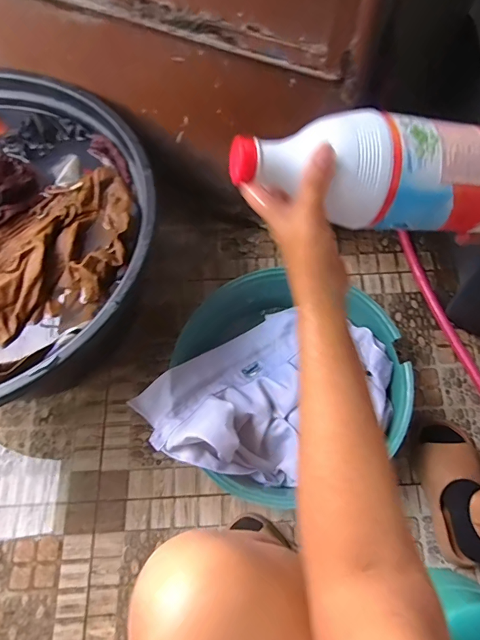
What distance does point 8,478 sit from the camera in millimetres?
704

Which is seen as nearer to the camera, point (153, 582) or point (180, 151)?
point (153, 582)

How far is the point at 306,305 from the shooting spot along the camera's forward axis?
0.311m

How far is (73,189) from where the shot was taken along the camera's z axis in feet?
2.174

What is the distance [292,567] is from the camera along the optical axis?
28.2cm

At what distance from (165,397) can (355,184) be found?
431 millimetres

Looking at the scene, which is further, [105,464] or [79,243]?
[105,464]

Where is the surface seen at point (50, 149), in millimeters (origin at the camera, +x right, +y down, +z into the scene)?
(-304, -275, 713)

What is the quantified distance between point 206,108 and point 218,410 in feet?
1.475

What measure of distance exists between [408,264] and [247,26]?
51.0cm

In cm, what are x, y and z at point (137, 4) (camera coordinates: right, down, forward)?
(-12.1, -38.2, 53.2)

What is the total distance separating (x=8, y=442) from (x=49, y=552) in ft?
0.635

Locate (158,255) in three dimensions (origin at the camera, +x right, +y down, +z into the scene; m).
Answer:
(-0.154, -0.122, 0.827)

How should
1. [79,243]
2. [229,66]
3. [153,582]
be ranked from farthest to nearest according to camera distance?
[79,243] > [229,66] > [153,582]

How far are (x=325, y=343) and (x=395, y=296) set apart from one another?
550mm

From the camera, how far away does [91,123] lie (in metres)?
0.704

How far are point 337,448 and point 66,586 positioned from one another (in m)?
0.590

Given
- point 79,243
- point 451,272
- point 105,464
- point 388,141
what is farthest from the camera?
point 451,272

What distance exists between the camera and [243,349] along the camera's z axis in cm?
71.4

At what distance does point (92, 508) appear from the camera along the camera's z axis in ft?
2.234

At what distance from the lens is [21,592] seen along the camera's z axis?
0.633m

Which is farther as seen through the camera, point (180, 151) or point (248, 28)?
point (180, 151)

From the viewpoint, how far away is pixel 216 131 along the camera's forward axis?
0.667 m
